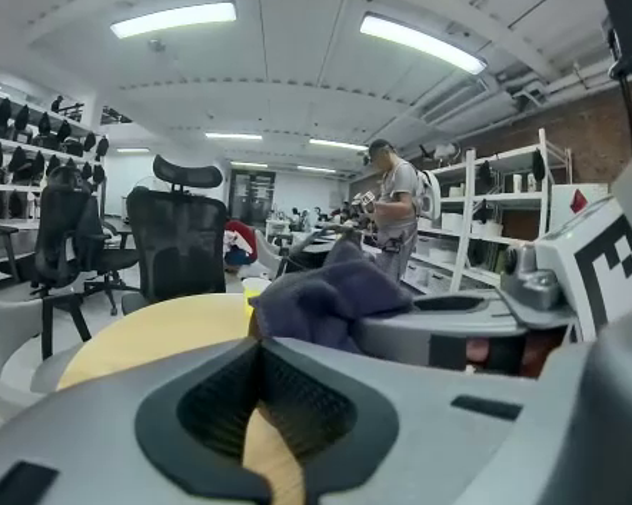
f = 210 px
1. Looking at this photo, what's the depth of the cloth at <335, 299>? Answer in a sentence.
Looking through the camera, the cloth at <335, 299> is about 0.13 meters away.
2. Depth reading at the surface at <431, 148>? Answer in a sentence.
The range from the camera to the surface at <431, 148> is 4.12 meters.
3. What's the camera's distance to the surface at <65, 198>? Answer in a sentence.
Measured from the camera, the surface at <65, 198> is 0.75 meters away.
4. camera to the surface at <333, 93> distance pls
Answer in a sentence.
The estimated depth of the surface at <333, 93> from the camera is 2.84 meters.
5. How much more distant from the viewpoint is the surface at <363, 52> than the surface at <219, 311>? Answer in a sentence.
Measured from the camera, the surface at <363, 52> sits behind the surface at <219, 311> by 1.46 meters.
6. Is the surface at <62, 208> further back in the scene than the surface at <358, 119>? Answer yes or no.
no
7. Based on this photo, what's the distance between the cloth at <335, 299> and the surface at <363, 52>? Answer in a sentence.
The real-world distance between the cloth at <335, 299> and the surface at <363, 52> is approximately 2.95 meters.
